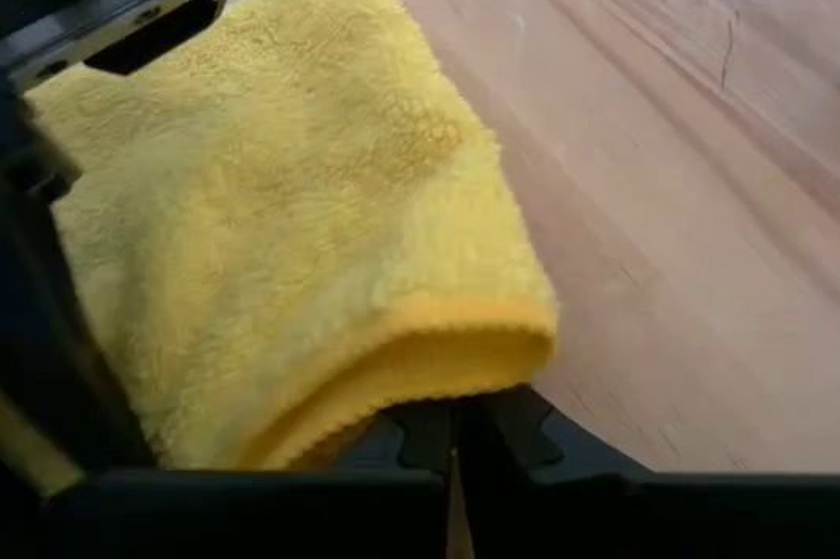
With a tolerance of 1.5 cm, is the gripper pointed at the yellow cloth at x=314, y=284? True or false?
false
